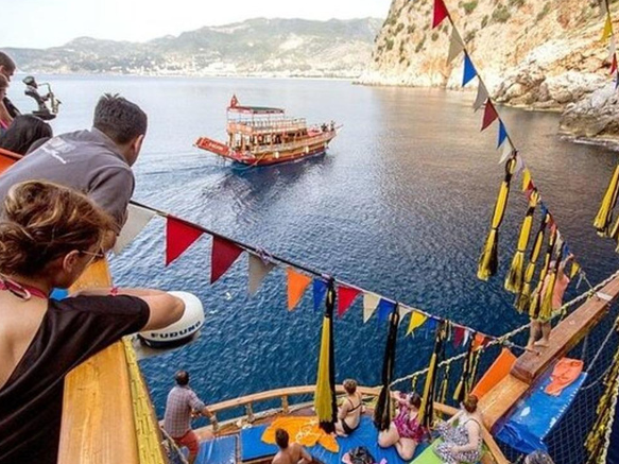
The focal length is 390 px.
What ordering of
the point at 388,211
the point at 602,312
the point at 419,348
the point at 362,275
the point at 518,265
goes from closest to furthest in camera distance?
the point at 518,265 < the point at 602,312 < the point at 419,348 < the point at 362,275 < the point at 388,211

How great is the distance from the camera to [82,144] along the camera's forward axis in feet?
8.19

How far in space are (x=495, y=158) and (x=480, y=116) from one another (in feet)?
103

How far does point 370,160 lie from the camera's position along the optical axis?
4364cm

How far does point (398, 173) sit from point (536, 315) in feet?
99.5

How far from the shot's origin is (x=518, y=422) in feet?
26.3

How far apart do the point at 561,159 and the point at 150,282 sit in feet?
129

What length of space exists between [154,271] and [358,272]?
35.6ft

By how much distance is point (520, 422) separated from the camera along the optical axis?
26.3 feet

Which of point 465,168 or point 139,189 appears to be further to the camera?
point 465,168

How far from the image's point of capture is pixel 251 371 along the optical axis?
47.5 ft

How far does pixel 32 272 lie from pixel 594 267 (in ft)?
78.4

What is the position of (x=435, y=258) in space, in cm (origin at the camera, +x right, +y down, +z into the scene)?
(694, 146, 2133)

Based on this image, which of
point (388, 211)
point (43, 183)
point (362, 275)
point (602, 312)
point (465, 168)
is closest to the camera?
point (43, 183)

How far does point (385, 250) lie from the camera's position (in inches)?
892

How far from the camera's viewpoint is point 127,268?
21.0 metres

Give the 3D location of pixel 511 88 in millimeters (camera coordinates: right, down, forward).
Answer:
(37217, -26435, 71768)

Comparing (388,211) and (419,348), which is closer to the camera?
(419,348)

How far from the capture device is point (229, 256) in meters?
4.42

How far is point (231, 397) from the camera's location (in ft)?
43.7

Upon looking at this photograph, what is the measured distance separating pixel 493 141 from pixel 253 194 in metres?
31.9

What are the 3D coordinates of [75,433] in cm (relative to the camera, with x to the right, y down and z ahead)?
(-77, 67, 128)

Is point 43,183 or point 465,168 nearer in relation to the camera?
point 43,183
